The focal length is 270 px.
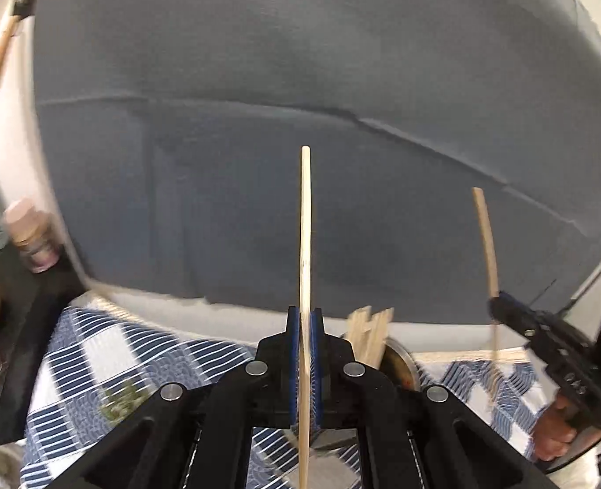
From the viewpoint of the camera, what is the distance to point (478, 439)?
4.2 centimetres

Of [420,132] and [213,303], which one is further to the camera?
[213,303]

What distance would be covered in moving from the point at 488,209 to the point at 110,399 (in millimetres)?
556

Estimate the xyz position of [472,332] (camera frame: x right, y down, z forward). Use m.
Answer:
(0.396, 0.201, 0.508)

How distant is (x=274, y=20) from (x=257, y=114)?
86 millimetres

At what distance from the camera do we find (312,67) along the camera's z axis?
0.188 metres

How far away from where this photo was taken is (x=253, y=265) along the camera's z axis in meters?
0.347

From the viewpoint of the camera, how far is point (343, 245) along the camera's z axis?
1.065ft

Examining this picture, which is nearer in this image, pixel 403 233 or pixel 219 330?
pixel 403 233

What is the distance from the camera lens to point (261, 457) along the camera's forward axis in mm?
258

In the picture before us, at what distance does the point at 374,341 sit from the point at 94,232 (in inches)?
15.14

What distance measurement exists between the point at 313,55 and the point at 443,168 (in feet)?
0.562

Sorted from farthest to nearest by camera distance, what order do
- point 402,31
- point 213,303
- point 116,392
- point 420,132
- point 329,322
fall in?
point 329,322 → point 213,303 → point 116,392 → point 420,132 → point 402,31

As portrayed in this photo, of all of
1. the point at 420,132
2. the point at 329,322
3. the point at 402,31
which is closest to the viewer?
the point at 402,31

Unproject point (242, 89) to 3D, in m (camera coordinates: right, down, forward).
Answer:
(-0.049, -0.132, 0.200)

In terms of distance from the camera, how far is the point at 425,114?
0.212 metres

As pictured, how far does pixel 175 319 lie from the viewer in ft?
1.369

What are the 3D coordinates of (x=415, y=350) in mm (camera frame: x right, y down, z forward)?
(211, 193, 439)

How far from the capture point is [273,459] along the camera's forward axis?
26.0 cm

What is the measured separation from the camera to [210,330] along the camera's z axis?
0.414 m

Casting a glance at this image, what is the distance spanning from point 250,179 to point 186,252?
143 mm

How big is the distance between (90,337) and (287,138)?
1.283 ft
